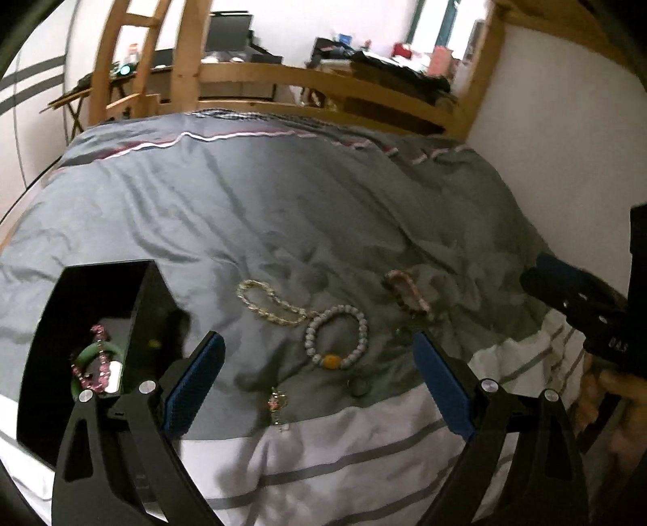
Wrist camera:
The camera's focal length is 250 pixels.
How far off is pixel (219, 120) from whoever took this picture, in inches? 18in from the camera.
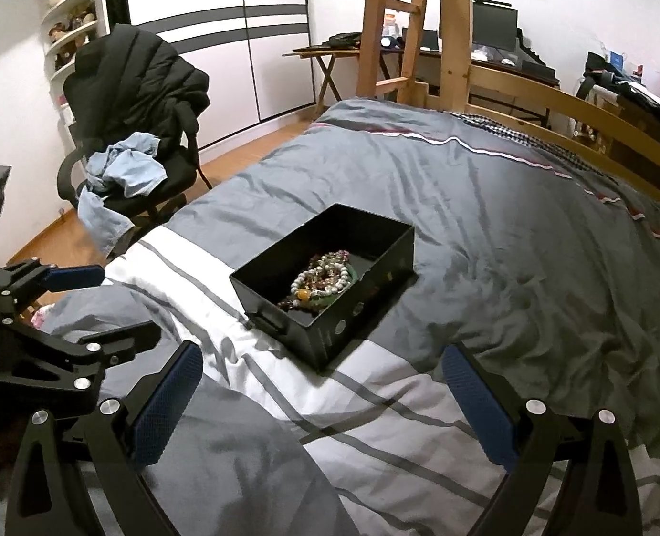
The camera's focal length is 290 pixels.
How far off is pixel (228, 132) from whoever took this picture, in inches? 79in from the camera.
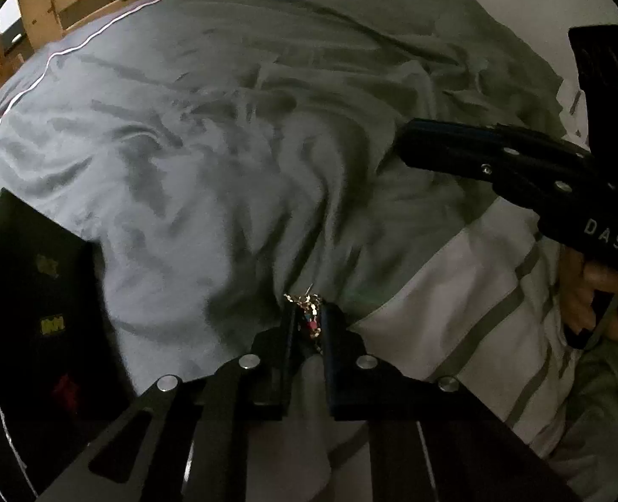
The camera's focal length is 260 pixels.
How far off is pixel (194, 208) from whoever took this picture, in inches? 4in from the camera.
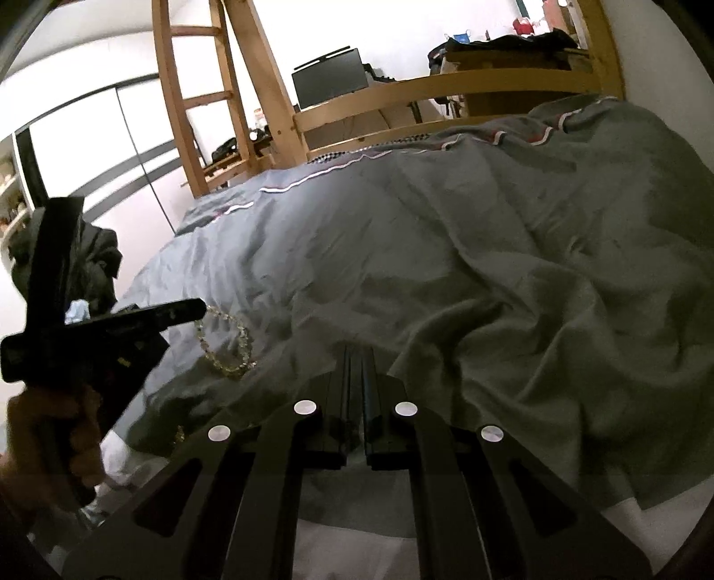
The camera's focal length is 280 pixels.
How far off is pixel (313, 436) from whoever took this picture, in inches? 3in from the camera.
